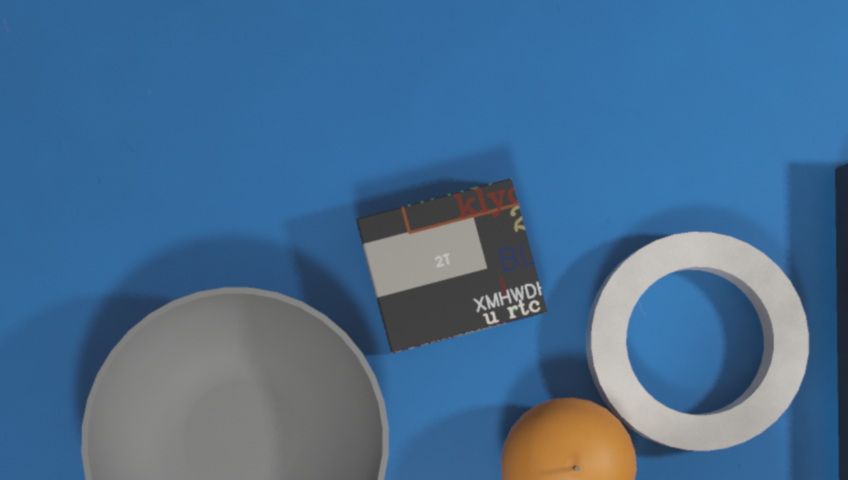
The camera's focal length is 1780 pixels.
The camera is separated from the box at column 451, row 265 by 90.3 cm.
The camera is separated from point column 69, row 338 by 92.5 cm.
The camera is separated from point column 241, row 117 by 93.6 cm.
The camera is separated from point column 742, row 283 by 91.9 cm.
The camera is separated from point column 605, row 329 by 90.8 cm.
The camera is separated from point column 117, row 478 by 89.6 cm.
